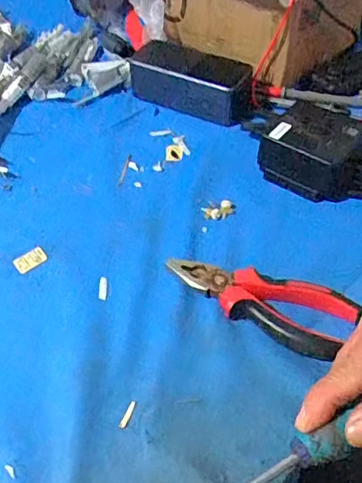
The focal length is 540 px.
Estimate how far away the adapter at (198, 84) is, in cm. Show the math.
Opposite edges: (130, 64), (250, 100)
Physical size ≈ 13.9 cm
Apparent size = √((250 − 130)² + (100 − 64)²) = 125 px
Depth = focal length × physical size ÷ apparent size = 540 × 13.9 ÷ 125 = 60.0 cm
